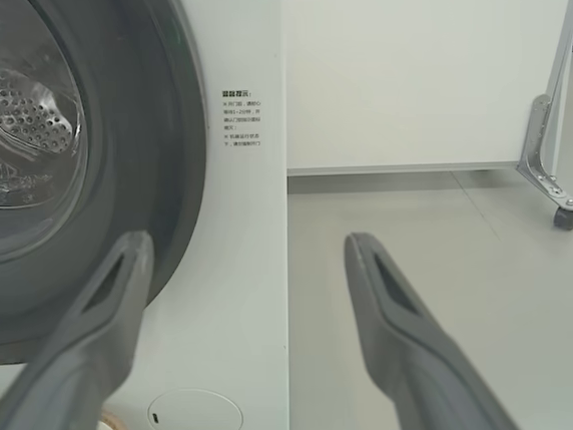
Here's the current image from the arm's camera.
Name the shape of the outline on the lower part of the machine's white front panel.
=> An oval
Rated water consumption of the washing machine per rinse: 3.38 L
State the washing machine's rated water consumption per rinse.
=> 3.38 L
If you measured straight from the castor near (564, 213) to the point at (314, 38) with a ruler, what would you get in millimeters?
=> 598 millimeters
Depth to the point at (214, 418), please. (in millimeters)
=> 535 millimeters
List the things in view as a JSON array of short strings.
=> ["washing machine", "printed text", "white board", "metal stand with wheel", "floor", "gripper fingers"]
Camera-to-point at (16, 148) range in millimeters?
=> 414 millimeters
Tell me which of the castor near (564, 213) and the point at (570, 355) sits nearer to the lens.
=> The point at (570, 355)
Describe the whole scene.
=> A close view shows the front of a white front-loading washing machine with a dark round door and printed text beside it. To the right is a pale floor with a white board on a metal stand behind it. Two grey gripper fingers reach in from the bottom of the view.
